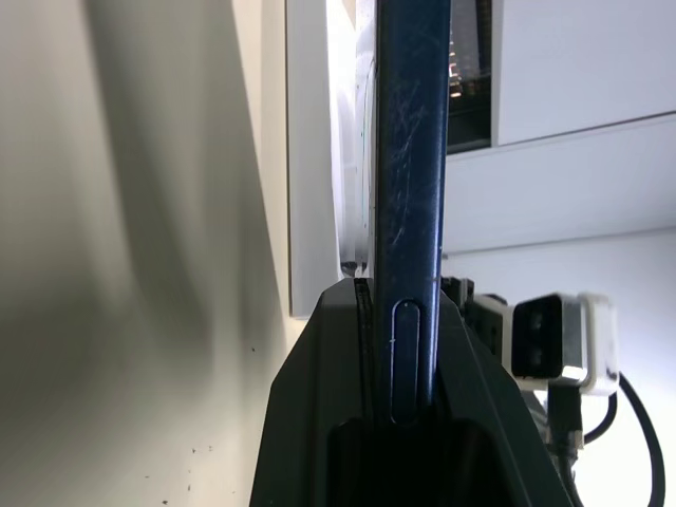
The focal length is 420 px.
Query: Distance of the point at (90, 151) from the lens? A rough figure will do.
Result: 9 centimeters
Query: If I'm looking through this camera, how far away is the point at (327, 293)? A rough figure will do.
Result: 8 centimeters
Query: Tell me the distance between the point at (62, 181) and the point at (293, 218). A rough figure will do.
Result: 12 centimeters
Query: Which has more distance from the camera: the point at (293, 218) or the point at (62, 181)?
Result: the point at (293, 218)
Query: Has the point at (69, 224) got more than 6 centimeters of space between it and the camera?
Result: yes
Query: Camera distance of the point at (434, 273)? A rough figure will do.
Result: 6 centimeters
